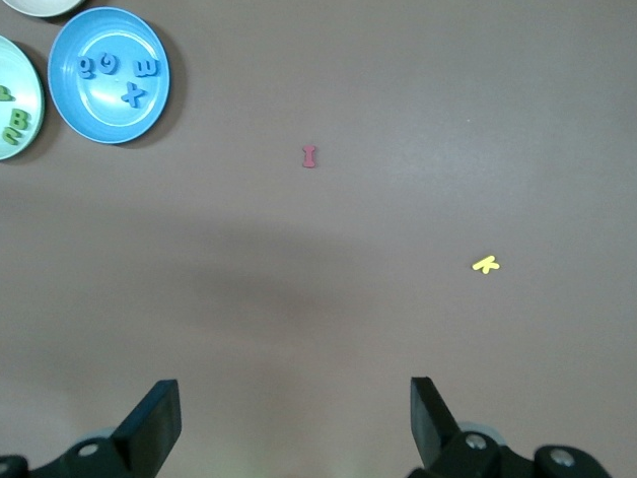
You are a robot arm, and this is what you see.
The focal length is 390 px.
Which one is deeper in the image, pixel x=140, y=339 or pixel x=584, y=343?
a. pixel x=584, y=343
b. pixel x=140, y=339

b

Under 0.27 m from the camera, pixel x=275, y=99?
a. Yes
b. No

b

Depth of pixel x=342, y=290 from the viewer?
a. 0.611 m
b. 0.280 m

a

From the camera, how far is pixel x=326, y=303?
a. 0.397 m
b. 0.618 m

b

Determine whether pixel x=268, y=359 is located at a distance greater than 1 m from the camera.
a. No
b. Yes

a

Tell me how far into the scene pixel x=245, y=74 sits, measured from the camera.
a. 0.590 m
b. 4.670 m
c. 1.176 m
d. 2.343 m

a

